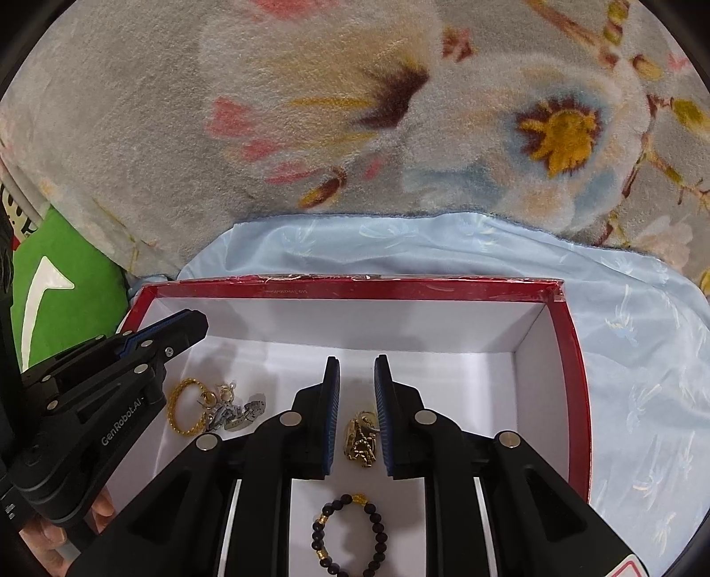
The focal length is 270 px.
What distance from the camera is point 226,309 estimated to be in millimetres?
204

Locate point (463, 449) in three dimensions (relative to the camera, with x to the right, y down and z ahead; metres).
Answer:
(0.028, 0.040, 0.060)

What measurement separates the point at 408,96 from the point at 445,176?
7.4 centimetres

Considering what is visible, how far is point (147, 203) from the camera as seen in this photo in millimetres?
228

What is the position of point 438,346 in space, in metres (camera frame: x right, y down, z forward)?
(0.061, 0.036, 0.196)

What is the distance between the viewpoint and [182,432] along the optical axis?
0.660 feet

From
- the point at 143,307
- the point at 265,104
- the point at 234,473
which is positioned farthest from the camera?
the point at 143,307

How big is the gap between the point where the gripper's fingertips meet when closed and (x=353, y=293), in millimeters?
49

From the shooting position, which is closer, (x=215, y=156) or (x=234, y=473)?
(x=234, y=473)

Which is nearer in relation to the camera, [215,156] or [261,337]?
[215,156]

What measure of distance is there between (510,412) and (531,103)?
0.210 m

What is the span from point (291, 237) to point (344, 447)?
18.4cm

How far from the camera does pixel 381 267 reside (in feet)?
0.713

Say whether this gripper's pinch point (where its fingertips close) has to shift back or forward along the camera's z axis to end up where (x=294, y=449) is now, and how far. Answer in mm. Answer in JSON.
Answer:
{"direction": "back", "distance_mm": 62}

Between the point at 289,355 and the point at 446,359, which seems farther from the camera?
the point at 289,355

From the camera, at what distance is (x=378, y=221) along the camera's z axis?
0.239m

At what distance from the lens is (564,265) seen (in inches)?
7.00

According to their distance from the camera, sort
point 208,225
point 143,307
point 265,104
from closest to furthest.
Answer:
1. point 265,104
2. point 143,307
3. point 208,225

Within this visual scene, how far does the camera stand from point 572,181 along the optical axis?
0.504 ft

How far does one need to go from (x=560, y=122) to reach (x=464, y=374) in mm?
195

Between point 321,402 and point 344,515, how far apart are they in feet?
0.429

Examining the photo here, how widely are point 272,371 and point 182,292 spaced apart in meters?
0.104

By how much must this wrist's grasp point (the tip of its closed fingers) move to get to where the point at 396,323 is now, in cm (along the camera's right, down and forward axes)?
(2.5, -2.0, 4.7)

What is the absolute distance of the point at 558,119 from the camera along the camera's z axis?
0.374 feet

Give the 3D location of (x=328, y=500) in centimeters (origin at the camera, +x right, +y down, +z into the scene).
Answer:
(-2.0, 14.2, 15.4)

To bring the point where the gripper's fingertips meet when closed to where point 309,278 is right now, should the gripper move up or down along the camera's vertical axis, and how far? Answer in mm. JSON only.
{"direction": "up", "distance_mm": 48}

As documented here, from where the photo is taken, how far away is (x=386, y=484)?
0.156m
